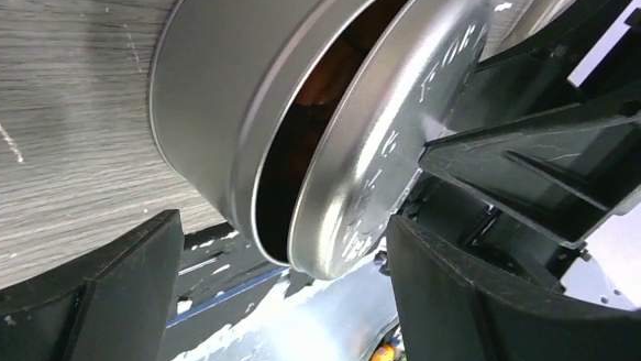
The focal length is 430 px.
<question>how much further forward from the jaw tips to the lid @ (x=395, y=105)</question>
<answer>15 millimetres</answer>
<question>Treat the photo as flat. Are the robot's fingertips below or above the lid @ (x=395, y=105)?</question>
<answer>below</answer>
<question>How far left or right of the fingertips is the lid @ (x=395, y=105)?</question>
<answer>34 millimetres to the right</answer>
